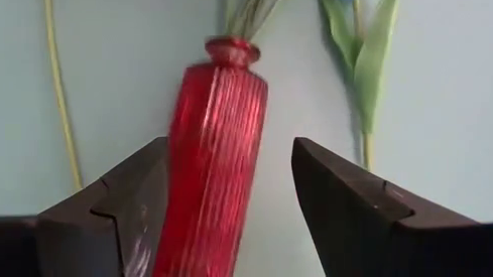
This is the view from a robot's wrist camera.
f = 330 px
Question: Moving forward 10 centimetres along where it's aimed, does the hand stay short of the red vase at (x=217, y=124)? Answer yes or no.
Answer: No

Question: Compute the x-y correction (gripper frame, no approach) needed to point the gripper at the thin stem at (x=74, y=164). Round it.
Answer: Left: 10 centimetres; down: 6 centimetres

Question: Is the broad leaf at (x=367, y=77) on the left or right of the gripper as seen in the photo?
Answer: Right

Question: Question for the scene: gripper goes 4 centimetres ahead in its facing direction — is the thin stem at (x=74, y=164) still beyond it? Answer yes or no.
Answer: Yes

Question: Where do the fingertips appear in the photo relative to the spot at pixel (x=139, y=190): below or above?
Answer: Above

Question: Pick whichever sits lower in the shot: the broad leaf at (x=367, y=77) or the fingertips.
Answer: The fingertips

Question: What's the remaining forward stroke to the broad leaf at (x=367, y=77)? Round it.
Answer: 11 centimetres

